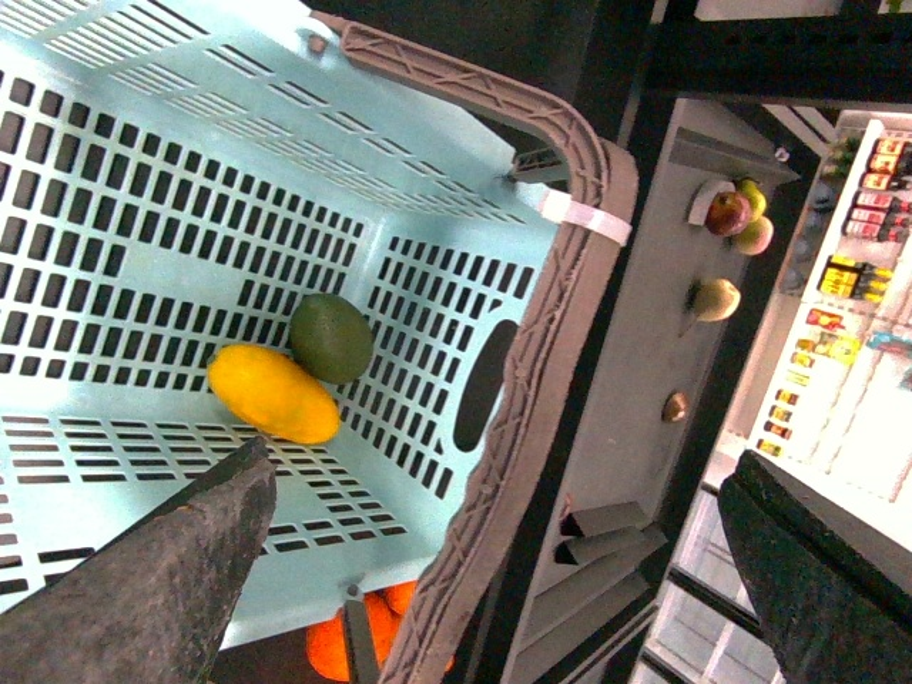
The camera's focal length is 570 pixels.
Question: If the right half of the photo were blacked out, could you still see the mango?
Options: no | yes
Answer: yes

Question: From the camera's view, the space between the mango and the brown handle lies on which side of the brown handle, left or right?
Options: right | left
Answer: left

